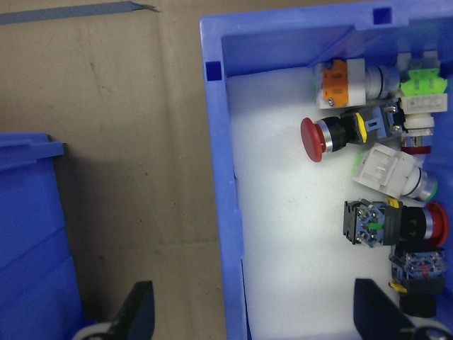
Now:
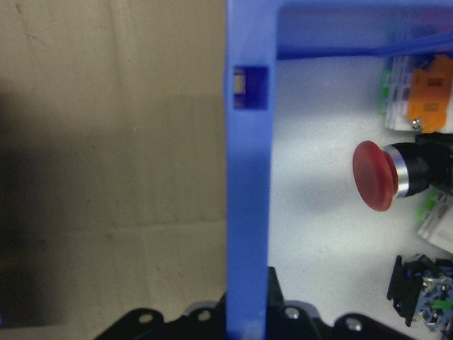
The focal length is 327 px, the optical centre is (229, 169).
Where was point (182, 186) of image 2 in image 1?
hidden
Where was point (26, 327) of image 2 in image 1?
out of view
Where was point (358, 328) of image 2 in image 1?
on the gripper
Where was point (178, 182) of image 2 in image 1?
hidden
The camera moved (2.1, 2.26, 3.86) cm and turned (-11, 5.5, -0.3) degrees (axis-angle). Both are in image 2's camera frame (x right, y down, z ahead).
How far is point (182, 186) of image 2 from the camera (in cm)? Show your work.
Match in image 1: hidden, so can't triangulate
Estimated depth ≈ 31.0 cm
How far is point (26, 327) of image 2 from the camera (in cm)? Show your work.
Match in image 1: out of view, so can't triangulate
Estimated depth ≈ 34.6 cm
